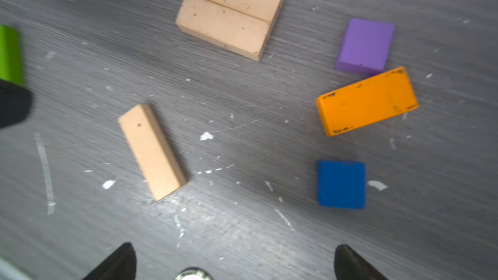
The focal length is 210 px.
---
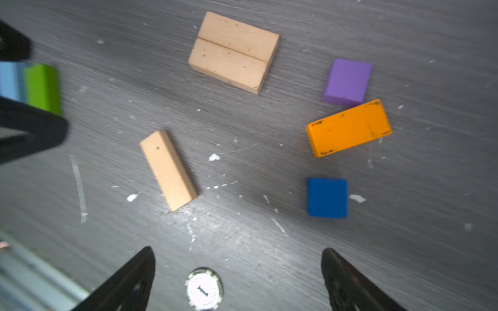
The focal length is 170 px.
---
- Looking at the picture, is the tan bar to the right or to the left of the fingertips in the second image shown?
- Left
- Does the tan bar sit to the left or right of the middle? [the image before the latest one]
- Left
